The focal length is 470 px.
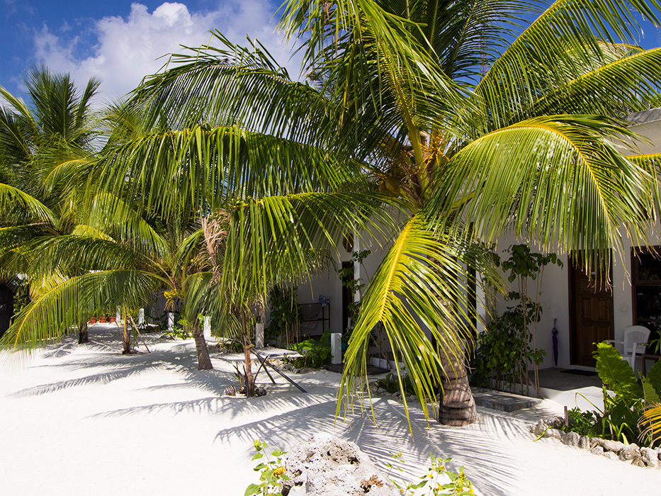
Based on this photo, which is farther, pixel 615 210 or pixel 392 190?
pixel 392 190

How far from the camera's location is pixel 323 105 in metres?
4.71

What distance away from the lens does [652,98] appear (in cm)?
452

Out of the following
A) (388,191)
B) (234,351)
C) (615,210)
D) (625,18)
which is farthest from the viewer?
(234,351)

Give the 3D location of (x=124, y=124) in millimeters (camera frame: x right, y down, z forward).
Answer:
(-2220, -1331, 5040)

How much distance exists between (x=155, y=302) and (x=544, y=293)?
609 inches

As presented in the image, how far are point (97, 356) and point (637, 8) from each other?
12149mm

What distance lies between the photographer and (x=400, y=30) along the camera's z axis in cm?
369

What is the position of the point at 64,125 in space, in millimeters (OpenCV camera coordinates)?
(-7371, -3402, 12900)

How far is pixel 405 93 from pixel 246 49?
5.09ft

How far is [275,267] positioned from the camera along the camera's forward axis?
14.2ft

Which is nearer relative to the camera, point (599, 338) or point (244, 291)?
point (244, 291)

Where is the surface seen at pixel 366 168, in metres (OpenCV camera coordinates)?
(0.38, -0.85, 5.10)

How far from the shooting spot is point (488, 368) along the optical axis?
272 inches

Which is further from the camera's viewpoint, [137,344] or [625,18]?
[137,344]

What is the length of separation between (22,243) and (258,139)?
1026 centimetres

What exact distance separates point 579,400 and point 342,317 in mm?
7192

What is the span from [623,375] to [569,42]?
3.27 meters

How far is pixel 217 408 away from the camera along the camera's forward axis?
6.45 m

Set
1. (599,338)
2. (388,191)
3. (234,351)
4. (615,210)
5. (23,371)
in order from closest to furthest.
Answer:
(615,210), (388,191), (599,338), (23,371), (234,351)

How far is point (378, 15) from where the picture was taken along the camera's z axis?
331 cm

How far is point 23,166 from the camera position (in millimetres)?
13032

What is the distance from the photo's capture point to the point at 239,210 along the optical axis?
392 centimetres
